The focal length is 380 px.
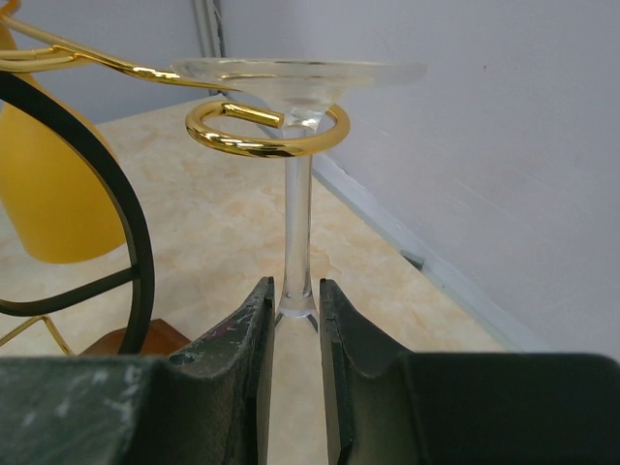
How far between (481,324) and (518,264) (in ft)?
0.206

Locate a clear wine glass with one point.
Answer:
[297, 223]

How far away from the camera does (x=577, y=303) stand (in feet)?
0.920

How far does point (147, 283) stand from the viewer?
0.231 meters

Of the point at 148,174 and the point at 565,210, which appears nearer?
the point at 565,210

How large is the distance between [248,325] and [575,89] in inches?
9.90

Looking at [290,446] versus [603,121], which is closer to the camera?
[603,121]

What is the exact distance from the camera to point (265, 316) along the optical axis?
11.6 cm

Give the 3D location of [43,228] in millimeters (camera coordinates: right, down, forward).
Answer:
(-179, -5, 252)

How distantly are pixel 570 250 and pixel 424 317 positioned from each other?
0.125m

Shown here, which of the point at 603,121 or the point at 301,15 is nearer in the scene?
the point at 603,121

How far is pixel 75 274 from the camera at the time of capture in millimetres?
380

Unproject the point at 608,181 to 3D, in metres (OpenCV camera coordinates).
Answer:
(0.187, -0.034, 0.234)

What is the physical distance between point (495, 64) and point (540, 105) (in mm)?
44

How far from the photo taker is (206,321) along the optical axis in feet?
1.111

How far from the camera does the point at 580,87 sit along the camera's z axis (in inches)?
9.02

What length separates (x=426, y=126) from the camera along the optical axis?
13.82 inches

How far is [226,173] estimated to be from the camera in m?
0.509
